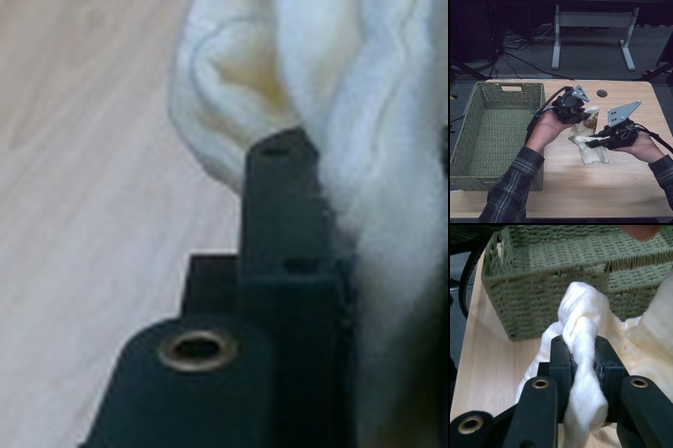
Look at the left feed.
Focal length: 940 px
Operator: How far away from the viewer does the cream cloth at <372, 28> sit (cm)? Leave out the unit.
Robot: 10.1
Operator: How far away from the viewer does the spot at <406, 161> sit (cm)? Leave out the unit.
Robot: 9.3
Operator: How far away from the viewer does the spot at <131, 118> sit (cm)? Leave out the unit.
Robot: 34.8
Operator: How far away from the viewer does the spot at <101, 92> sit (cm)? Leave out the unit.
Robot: 35.5
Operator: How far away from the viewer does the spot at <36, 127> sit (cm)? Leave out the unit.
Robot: 35.2
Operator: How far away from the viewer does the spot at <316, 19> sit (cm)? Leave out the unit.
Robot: 10.5
